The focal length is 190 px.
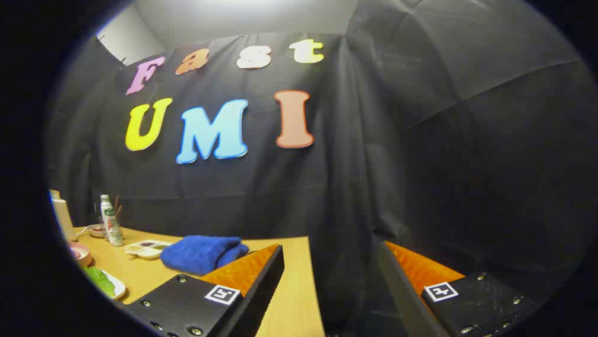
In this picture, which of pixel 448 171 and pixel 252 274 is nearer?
pixel 252 274

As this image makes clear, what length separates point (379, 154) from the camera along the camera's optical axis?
0.608 meters

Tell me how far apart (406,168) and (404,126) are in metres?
0.161

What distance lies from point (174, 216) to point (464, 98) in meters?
1.128

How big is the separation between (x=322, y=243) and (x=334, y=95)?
0.619m

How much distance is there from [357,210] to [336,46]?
0.704 m

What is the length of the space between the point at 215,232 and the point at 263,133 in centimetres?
45.2

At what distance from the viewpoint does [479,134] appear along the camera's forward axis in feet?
1.266

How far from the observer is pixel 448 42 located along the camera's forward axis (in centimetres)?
34.3

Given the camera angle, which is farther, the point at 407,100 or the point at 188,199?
the point at 188,199

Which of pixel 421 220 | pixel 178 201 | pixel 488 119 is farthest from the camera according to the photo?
pixel 178 201

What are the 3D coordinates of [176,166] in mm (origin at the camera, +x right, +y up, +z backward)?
(-489, 9, -660)

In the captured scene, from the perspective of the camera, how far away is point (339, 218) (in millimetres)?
672

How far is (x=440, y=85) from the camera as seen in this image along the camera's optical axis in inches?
17.77

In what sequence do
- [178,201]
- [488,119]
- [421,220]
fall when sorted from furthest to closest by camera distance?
1. [178,201]
2. [421,220]
3. [488,119]

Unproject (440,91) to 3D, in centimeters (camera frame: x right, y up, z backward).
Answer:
(44.7, 29.6, -46.4)

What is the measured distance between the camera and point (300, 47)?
632 millimetres

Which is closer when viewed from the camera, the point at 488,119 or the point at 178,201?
the point at 488,119

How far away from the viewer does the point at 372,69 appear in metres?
0.554

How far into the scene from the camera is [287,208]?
0.671 m

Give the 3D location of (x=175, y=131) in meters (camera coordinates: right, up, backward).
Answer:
(-0.519, 0.173, -0.673)

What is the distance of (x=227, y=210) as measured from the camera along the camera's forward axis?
65.9 cm

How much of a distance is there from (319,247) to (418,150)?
20.36 inches
